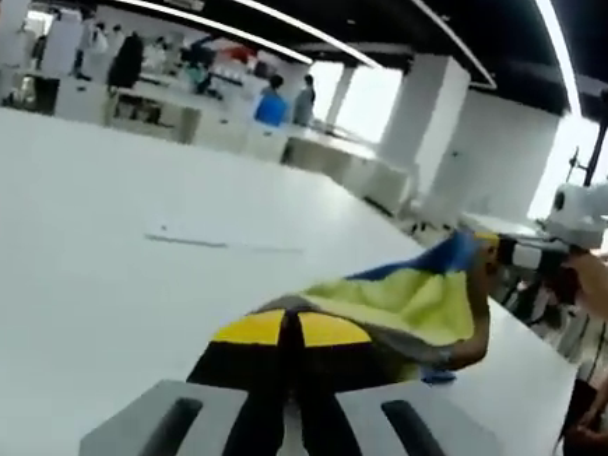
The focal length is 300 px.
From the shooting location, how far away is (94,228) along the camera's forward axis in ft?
1.16

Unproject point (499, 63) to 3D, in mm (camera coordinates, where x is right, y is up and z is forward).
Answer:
(2828, 2171, 3027)

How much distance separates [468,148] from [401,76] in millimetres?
1716

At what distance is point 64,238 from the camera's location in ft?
0.99

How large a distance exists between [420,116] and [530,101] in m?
1.92

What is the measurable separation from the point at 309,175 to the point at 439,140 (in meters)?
3.47

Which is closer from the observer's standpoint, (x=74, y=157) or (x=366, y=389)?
(x=366, y=389)

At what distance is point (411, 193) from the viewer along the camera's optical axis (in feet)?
12.06

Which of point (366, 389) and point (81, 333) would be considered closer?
point (366, 389)

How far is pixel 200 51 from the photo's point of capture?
4.64 meters

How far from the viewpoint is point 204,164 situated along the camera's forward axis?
817 mm

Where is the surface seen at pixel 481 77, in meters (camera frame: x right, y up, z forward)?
(2.874, 2.247, 3.638)

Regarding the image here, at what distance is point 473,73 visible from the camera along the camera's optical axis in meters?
3.62

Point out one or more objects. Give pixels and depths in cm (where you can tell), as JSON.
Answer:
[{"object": "white table", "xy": [38, 277], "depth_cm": 22.8}, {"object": "garment", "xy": [408, 298]}]

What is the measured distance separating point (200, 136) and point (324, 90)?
3.92 metres

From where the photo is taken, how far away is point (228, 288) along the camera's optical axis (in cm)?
37.9

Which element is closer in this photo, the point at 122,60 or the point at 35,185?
the point at 35,185

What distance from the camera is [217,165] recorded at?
2.789 ft
